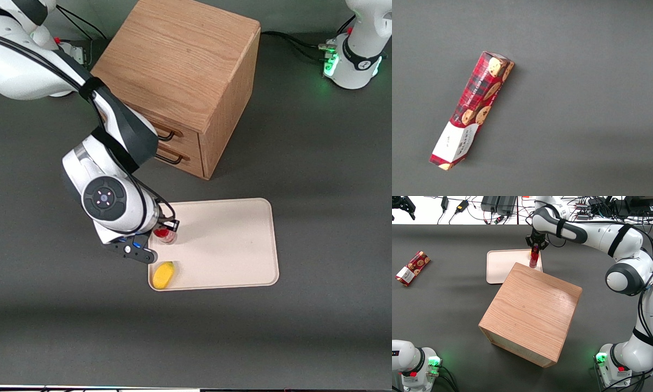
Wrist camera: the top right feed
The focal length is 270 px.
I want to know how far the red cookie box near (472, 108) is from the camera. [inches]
The camera is separated from the red cookie box near (472, 108) by 19 in.
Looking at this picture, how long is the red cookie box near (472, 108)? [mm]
Based on the photo, the length of the red cookie box near (472, 108) is estimated at 228 mm.
